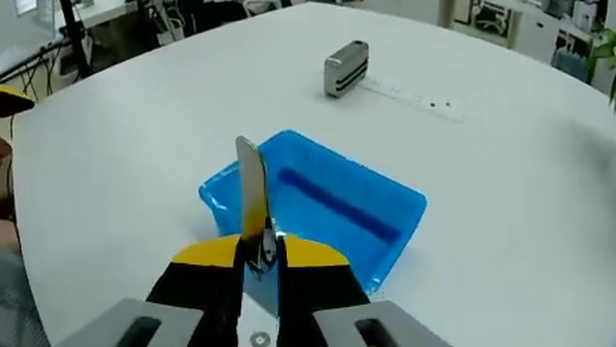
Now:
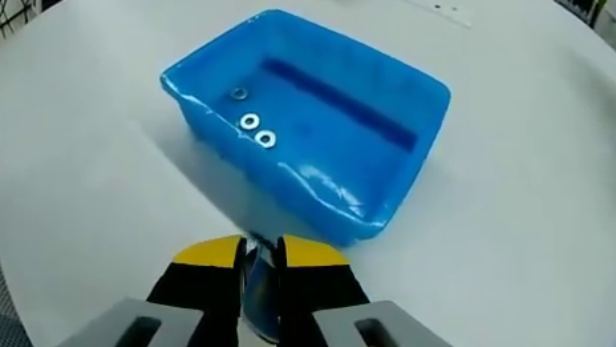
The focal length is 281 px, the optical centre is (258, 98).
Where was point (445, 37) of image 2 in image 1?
[436, 137]
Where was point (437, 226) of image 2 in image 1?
[413, 301]
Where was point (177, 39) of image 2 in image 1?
[203, 141]
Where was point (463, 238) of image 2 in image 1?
[435, 308]
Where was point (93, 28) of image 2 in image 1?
[123, 117]
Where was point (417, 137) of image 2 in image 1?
[399, 234]
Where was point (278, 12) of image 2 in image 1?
[291, 133]
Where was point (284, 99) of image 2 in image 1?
[295, 204]
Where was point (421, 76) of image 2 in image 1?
[403, 189]
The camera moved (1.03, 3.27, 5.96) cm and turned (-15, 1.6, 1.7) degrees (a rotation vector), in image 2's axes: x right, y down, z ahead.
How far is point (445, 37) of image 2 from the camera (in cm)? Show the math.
Match in image 1: (436, 137)
Lens distortion: too large to triangulate
Depth: about 28.8 cm
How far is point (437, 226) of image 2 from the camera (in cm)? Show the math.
Match in image 1: (413, 301)
Lens distortion: too large to triangulate
Depth: about 14.4 cm
